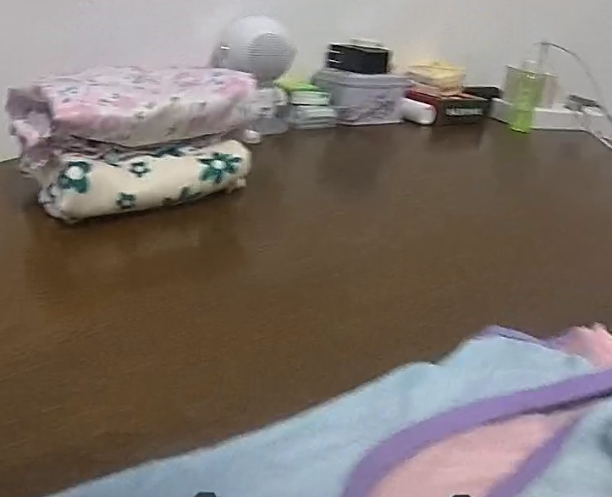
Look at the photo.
the surface at (110,187) depth (inches): 16.8
the surface at (110,187)–the surface at (219,482) distance (inches): 10.8
lens-to-surface at (345,346) distance (inches): 12.2
the surface at (95,412) depth value (inches): 9.8
